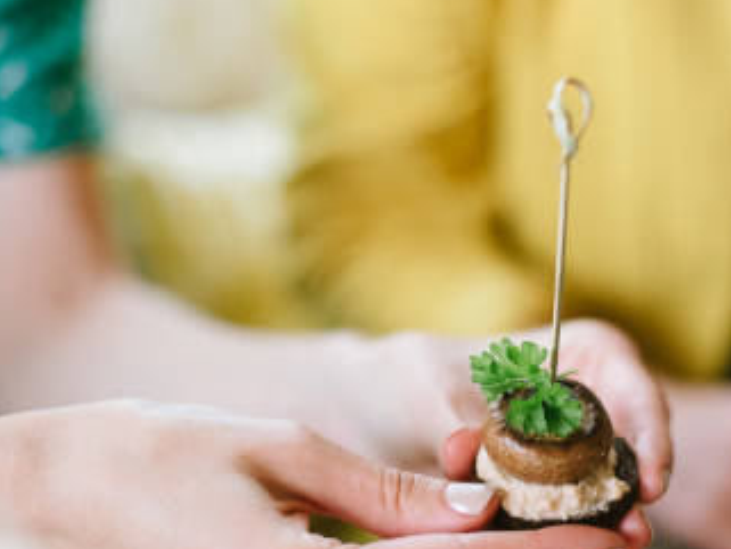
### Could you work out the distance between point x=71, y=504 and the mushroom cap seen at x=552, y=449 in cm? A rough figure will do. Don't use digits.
eleven centimetres

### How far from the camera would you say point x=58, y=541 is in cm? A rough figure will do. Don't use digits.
thirty-seven centimetres

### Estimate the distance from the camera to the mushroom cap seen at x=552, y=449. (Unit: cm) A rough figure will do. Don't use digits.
thirty-nine centimetres

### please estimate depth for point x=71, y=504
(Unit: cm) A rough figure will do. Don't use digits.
thirty-seven centimetres

